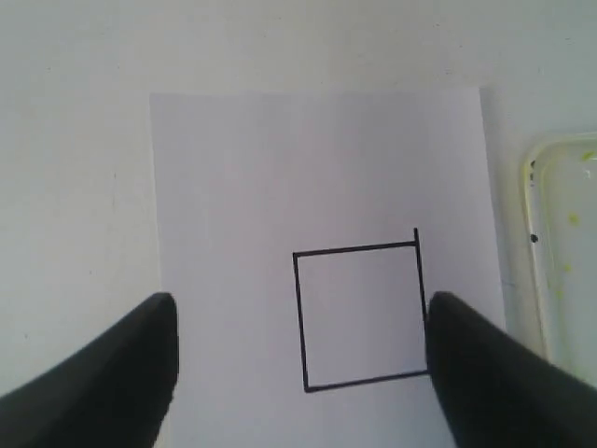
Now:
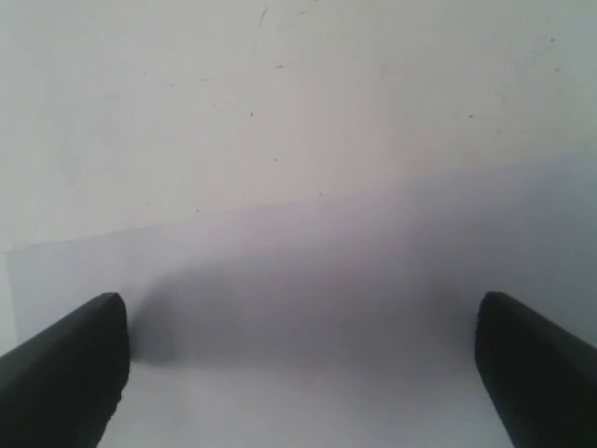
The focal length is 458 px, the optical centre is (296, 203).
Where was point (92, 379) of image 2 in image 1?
on the gripper
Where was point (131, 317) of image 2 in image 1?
on the gripper
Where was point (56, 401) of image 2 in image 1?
on the gripper
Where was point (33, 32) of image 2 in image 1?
out of view
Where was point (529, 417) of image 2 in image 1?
on the gripper
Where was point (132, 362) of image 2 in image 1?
on the gripper
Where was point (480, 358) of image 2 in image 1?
on the gripper
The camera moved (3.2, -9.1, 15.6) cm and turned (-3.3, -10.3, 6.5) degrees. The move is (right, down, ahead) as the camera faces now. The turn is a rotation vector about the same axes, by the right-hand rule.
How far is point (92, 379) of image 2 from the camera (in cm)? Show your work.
In image 1: it moves with the camera, so can't triangulate
Depth by eye ≈ 10.1 cm
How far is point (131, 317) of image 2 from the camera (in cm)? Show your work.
In image 1: it moves with the camera, so can't triangulate
Depth by eye ≈ 12.7 cm
